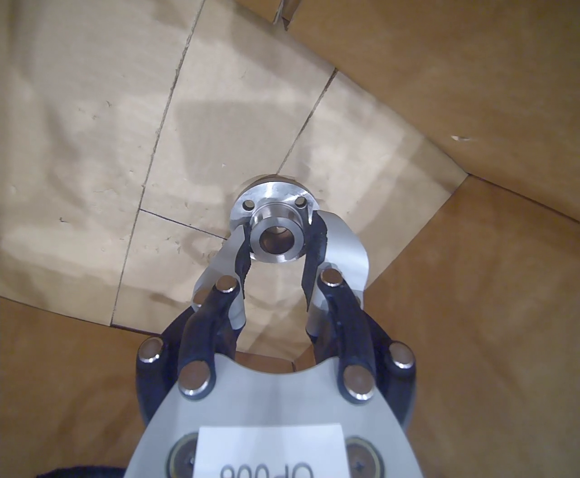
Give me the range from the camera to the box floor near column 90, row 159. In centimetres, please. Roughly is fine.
10cm from the camera.
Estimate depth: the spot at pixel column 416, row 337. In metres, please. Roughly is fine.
Somewhere near 0.13m.
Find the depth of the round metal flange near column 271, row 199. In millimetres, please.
120mm, roughly.
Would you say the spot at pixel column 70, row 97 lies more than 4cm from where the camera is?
yes
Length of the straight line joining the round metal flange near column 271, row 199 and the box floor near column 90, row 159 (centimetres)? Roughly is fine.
That's roughly 9cm.
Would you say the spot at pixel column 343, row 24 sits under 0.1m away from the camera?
yes
